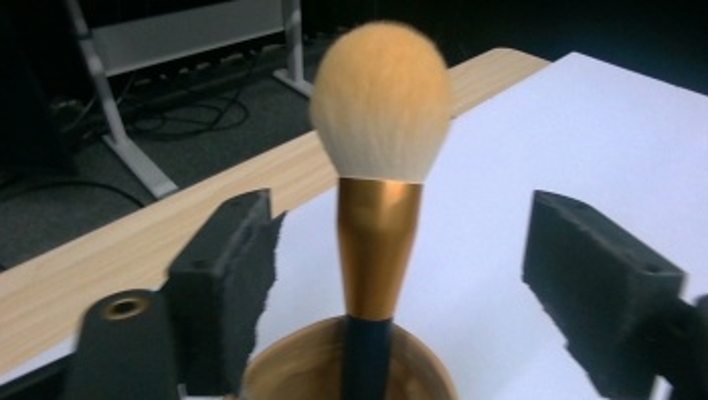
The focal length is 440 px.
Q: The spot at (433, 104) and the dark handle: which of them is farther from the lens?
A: The dark handle
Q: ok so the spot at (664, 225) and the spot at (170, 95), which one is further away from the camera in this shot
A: The spot at (170, 95)
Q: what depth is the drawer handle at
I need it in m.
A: I don't see a drawer handle.
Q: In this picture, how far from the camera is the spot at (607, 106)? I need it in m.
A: 0.45 metres
